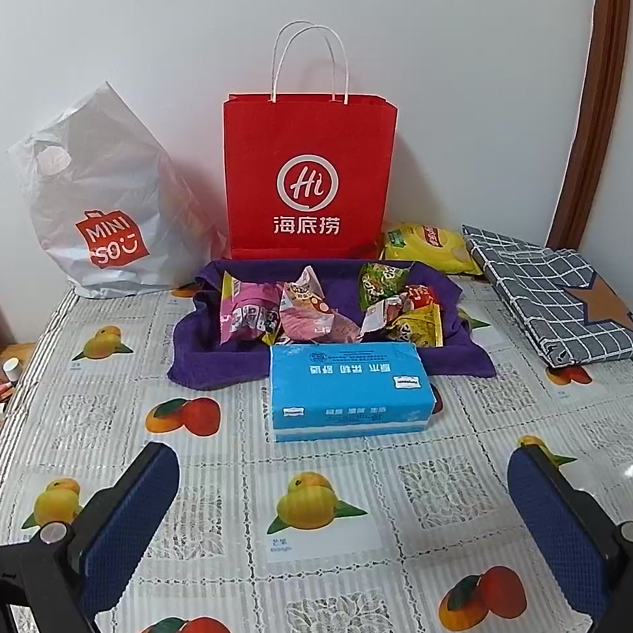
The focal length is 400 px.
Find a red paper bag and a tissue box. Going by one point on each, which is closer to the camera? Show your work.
Red paper bag: pixel (308, 161), depth ~ 50.0 cm
Tissue box: pixel (354, 388), depth ~ 36.9 cm
Depths: 36.9 < 50.0
Closer to the camera: tissue box
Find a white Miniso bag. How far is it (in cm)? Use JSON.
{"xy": [115, 217], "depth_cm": 44.9}
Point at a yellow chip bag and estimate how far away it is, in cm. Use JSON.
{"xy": [441, 250], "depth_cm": 65.3}
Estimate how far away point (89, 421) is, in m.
0.368
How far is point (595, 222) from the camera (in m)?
0.695
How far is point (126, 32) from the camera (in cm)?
41.2
